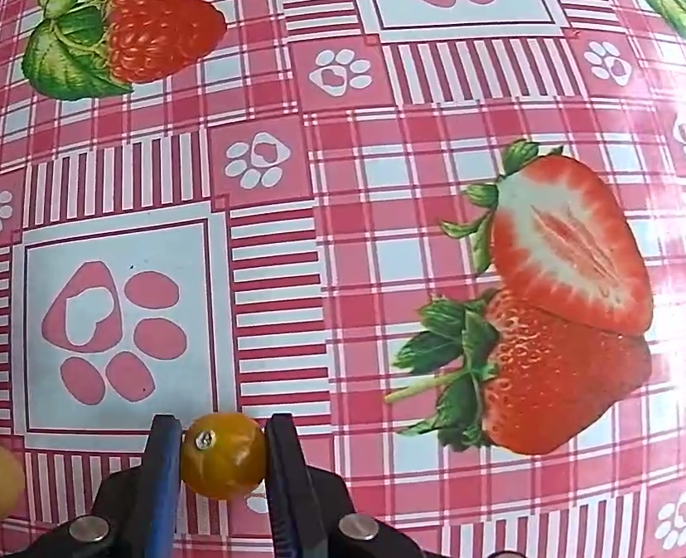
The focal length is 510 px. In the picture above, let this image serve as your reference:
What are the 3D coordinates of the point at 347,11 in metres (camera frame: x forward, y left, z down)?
(0.158, -0.006, -0.091)

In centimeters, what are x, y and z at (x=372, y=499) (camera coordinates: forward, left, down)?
(12.9, -1.0, 5.8)

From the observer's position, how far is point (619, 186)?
14.3 cm

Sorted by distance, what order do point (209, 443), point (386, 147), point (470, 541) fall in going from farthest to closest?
point (386, 147), point (470, 541), point (209, 443)

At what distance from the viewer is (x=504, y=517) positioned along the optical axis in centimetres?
12.6

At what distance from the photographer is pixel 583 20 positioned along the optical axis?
0.512 ft

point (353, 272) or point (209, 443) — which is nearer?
point (209, 443)

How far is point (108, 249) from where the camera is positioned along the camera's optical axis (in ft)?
0.471

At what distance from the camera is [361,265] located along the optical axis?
0.141 m

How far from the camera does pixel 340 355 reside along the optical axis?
0.136m

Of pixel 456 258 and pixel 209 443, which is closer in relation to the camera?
pixel 209 443

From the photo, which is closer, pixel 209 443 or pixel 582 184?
pixel 209 443

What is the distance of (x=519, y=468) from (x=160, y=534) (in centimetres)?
9.8

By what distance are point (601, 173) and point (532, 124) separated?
27 mm

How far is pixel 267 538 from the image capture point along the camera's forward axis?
0.415 feet

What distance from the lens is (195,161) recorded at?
0.149m

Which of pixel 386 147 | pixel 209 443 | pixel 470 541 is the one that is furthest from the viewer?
pixel 386 147

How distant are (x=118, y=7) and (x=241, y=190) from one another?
97 mm

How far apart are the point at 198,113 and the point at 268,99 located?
0.89 inches

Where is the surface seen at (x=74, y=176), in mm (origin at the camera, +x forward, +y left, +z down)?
(148, 86, -35)

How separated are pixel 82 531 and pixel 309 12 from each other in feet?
0.537

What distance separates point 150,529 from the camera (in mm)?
68

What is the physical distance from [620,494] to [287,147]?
0.469 ft
